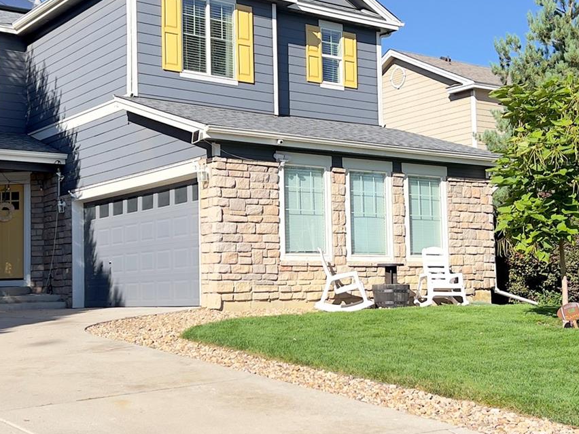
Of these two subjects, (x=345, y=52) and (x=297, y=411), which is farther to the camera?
(x=345, y=52)

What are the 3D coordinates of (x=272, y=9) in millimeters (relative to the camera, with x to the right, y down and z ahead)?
(-353, -4266, 18117)

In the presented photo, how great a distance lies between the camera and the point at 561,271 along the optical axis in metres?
12.6

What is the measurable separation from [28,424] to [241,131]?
7930 millimetres

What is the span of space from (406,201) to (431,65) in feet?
38.8

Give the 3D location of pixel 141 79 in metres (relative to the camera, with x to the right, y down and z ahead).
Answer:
(-2.74, -2.55, 16.32)

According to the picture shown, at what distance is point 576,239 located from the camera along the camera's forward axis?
18.0 m

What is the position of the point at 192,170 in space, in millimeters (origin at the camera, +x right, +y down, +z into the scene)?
(-1604, -780, 14650)

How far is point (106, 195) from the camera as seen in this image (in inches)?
687

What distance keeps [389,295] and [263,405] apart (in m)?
7.60

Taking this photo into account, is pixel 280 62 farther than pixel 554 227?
Yes

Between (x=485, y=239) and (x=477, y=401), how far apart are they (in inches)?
407

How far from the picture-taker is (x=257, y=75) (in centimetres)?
1781

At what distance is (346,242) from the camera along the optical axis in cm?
1601

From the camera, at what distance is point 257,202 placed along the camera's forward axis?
1489 centimetres

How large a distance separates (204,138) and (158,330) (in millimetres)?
3307

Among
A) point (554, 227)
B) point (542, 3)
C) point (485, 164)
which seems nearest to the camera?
point (554, 227)

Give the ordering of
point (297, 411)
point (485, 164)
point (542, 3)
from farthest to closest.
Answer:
point (542, 3), point (485, 164), point (297, 411)

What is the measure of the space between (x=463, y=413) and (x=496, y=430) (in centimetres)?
52

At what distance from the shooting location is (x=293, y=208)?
15401mm

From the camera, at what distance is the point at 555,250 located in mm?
16358

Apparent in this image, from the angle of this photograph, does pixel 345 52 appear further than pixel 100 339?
Yes

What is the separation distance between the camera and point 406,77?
29208mm
